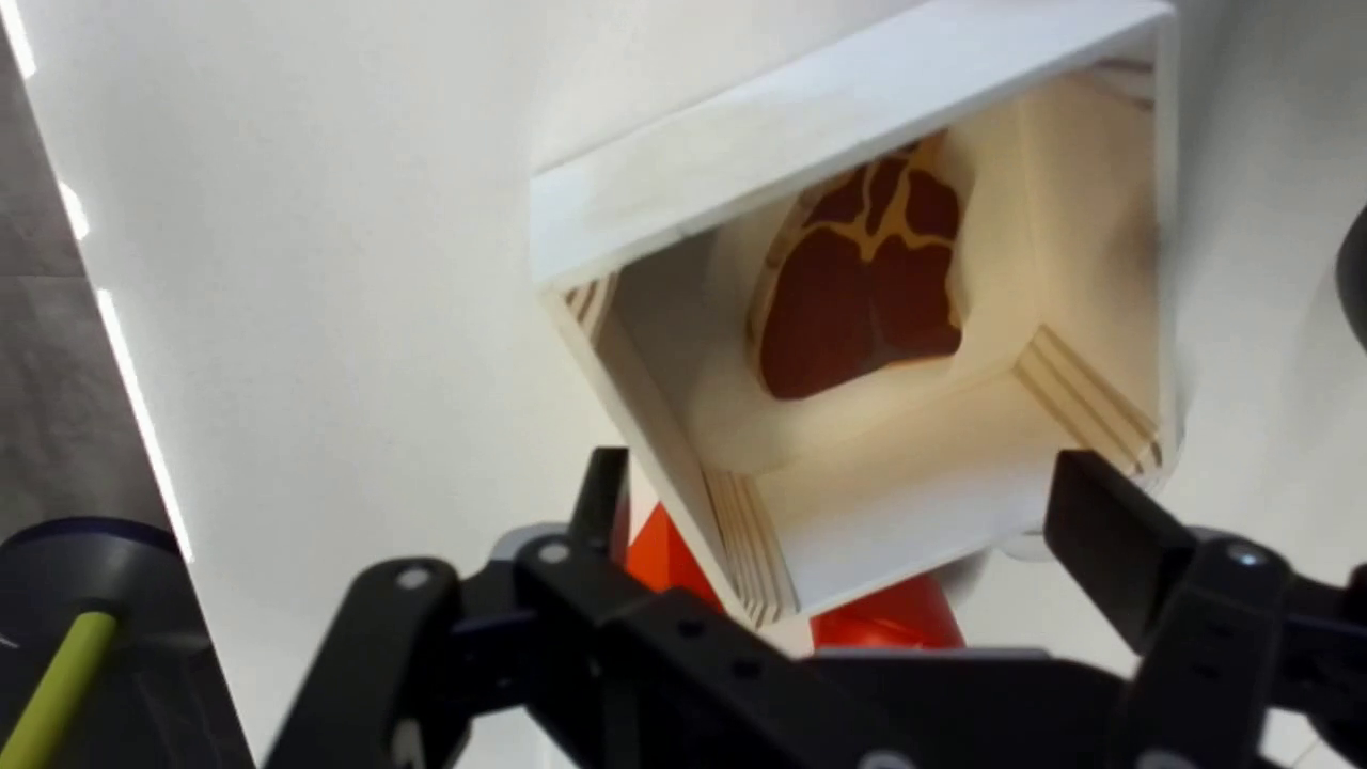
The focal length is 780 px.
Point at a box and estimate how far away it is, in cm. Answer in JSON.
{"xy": [847, 471], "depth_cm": 26.1}
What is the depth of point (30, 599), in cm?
130.0
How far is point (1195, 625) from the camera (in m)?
0.092
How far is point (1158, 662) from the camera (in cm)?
8.5
